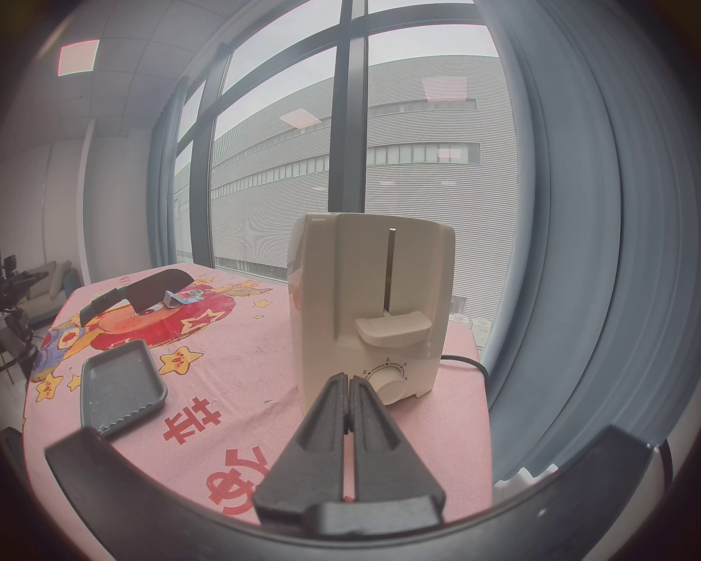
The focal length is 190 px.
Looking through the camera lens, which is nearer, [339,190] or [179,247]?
[339,190]

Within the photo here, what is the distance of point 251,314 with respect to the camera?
32.5cm

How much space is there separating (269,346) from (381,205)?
0.581 m

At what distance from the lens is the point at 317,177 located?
2.556ft

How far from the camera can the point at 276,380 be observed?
0.179 m

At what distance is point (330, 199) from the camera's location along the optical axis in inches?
26.53

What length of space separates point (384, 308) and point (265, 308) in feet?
0.956

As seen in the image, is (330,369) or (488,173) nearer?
(330,369)

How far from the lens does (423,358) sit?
145 mm

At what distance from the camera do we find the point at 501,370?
401mm

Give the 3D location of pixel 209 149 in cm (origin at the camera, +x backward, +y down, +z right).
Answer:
(-123.1, -115.5, -125.3)

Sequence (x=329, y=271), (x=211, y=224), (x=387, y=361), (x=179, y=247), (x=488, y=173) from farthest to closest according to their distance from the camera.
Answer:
(x=179, y=247)
(x=211, y=224)
(x=488, y=173)
(x=387, y=361)
(x=329, y=271)

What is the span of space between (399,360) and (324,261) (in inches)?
3.66

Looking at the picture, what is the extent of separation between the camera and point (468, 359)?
0.200 meters

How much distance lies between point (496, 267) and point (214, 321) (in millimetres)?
715

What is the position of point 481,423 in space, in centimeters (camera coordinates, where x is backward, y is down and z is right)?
(-12.1, 12.7, 11.6)

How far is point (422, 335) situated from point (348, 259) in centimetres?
6.8

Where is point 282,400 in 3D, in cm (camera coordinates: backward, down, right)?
(-15.4, 11.3, -6.4)

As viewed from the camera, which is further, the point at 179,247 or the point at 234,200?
the point at 179,247

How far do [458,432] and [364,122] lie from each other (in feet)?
2.941

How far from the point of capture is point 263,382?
173 millimetres

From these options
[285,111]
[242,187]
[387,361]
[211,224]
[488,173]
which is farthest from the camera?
[211,224]

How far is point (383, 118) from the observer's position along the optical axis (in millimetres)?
567
